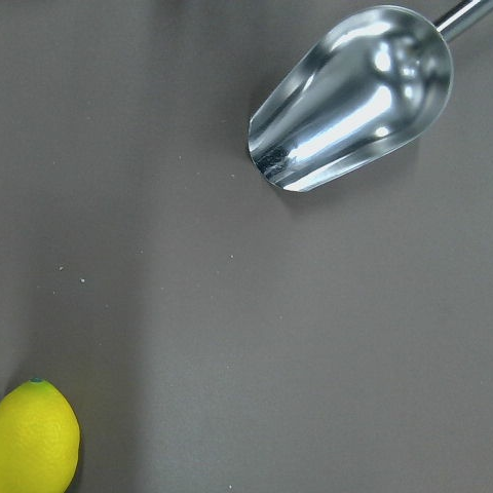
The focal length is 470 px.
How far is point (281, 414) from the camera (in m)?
0.371
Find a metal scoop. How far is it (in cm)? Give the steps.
Location: (370, 87)
Endpoints: (328, 33), (424, 128)
Size in pixels = √((424 − 328)² + (128 − 33)²) = 135 px
Real size ≈ 9.5 cm
Distance = focal length × real size ÷ size in pixels = 470 × 9.5 ÷ 135 = 33.1 cm
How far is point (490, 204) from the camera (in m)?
0.369
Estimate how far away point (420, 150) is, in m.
0.369
